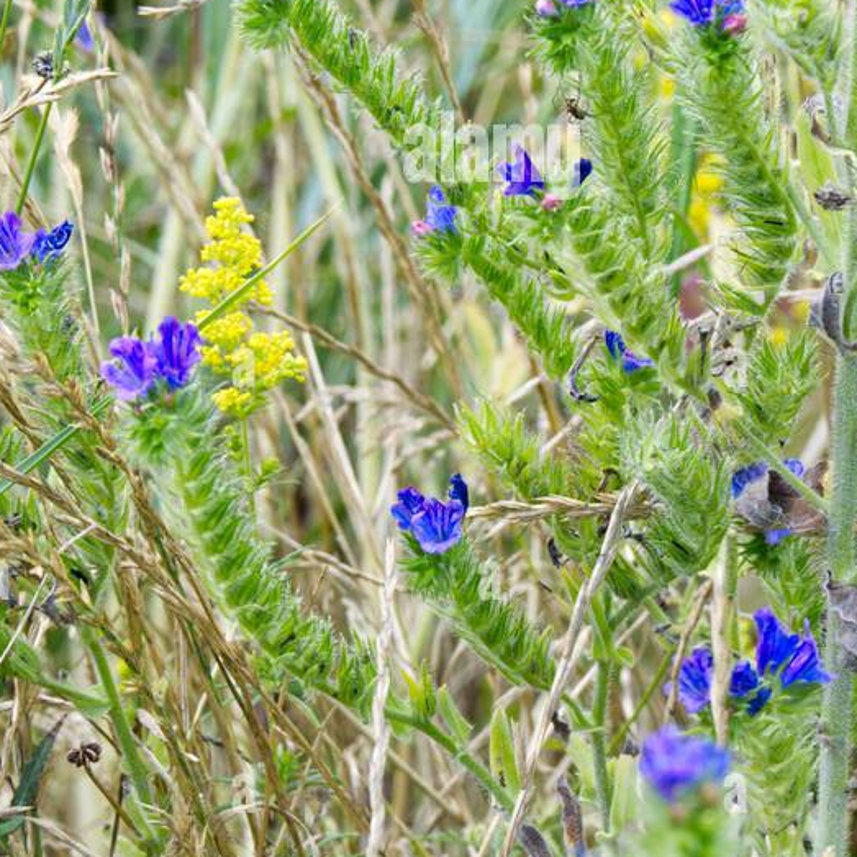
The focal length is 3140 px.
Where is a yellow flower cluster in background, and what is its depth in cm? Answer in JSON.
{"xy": [235, 326], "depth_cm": 62.3}
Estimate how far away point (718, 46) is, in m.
0.552
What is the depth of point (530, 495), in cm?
60.1
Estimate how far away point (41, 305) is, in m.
0.583
